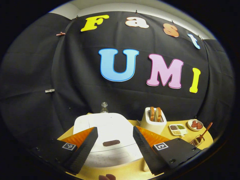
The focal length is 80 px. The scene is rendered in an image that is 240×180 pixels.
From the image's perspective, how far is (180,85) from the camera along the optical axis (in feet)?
1.965

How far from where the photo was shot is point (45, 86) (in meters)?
0.514

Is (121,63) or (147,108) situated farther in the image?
(121,63)

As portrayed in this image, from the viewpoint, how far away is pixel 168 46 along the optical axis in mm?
529

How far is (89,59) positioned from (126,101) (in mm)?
526

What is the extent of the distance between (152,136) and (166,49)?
755 mm

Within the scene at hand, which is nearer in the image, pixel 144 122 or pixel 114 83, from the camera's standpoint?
pixel 144 122

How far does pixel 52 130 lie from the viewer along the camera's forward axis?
549 mm

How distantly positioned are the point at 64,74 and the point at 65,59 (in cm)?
18.0

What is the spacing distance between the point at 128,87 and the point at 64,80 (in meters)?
0.620

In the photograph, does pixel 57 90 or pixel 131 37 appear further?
pixel 57 90

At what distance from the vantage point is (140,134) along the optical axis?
0.348 ft

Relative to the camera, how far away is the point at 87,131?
11.4cm

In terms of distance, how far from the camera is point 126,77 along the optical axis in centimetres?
63.0

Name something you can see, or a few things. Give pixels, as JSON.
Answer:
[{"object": "clear bottle", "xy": [104, 107]}, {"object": "white rice cooker", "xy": [107, 130]}]

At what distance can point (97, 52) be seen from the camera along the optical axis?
59.5 cm

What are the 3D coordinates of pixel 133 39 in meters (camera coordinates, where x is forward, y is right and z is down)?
(0.548, 0.125, -0.481)

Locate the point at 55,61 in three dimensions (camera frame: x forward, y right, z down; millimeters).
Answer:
(565, -652, -348)
